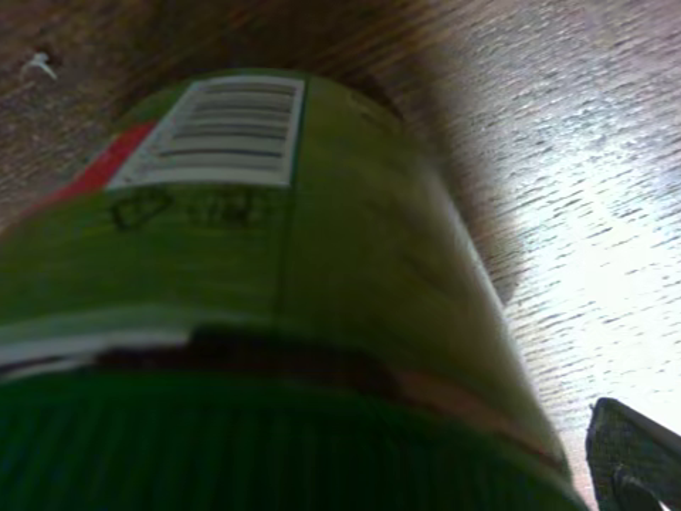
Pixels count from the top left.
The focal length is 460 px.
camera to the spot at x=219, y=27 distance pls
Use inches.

2.8 in

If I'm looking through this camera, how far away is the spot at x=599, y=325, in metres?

0.112 m

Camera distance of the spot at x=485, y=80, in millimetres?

77 mm

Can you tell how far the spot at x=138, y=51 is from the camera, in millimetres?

73 mm

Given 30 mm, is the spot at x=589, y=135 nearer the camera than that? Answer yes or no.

No

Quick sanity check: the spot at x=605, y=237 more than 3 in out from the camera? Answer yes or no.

Yes

